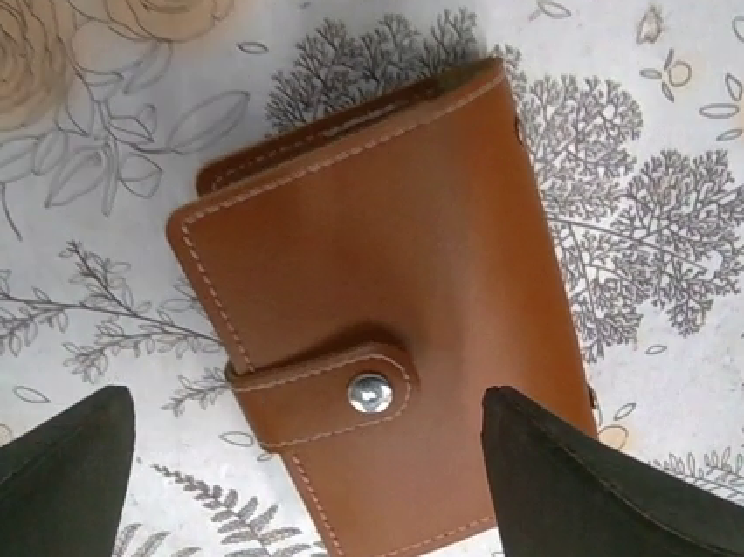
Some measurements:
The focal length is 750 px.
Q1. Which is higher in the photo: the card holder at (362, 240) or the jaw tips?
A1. the card holder at (362, 240)

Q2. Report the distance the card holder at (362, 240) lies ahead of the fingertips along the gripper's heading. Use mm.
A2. 27 millimeters

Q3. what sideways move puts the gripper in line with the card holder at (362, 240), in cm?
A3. 1.0 centimeters right

